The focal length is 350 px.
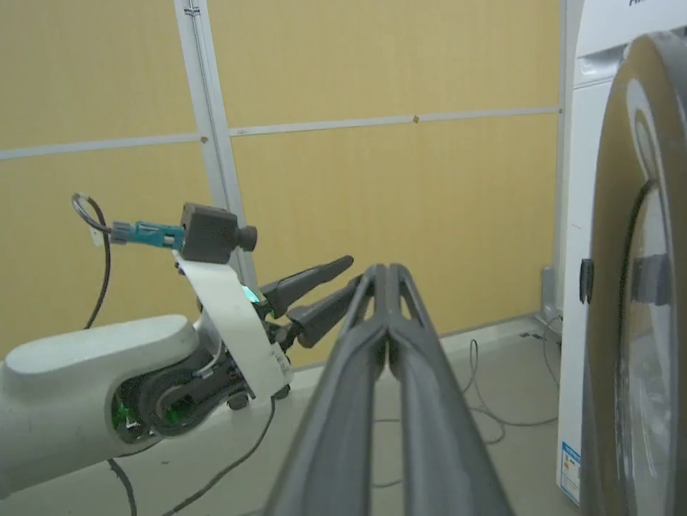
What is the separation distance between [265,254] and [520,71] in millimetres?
898

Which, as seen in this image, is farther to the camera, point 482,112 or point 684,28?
point 482,112

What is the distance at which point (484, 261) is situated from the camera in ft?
3.62

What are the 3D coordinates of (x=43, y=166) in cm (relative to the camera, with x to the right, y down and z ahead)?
(-66.3, -20.2, 81.6)

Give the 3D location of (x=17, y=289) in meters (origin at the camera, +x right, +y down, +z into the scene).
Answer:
(-0.765, 0.073, 0.869)

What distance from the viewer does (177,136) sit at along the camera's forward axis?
851 mm

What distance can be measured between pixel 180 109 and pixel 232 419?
31.80 inches

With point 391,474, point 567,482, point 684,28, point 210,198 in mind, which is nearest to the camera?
point 684,28

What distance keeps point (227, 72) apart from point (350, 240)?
50.7 centimetres

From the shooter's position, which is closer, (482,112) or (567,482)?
(567,482)

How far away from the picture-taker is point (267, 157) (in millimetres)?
906

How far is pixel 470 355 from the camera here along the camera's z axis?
3.878 feet

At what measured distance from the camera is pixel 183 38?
80.2 centimetres

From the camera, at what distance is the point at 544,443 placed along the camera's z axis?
0.78 meters

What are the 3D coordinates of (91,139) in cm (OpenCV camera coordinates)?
(-56.3, -26.5, 82.3)

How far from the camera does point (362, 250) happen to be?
1.02 metres

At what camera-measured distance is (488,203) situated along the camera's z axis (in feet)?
3.46

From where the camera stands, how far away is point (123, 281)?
889 mm

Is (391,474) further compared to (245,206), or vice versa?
(245,206)

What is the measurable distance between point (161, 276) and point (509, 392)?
98.9 centimetres

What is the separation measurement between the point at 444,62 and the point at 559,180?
53.6 cm

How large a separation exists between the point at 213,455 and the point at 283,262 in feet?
1.65

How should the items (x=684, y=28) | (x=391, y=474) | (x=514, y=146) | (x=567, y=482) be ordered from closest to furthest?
(x=684, y=28)
(x=567, y=482)
(x=391, y=474)
(x=514, y=146)
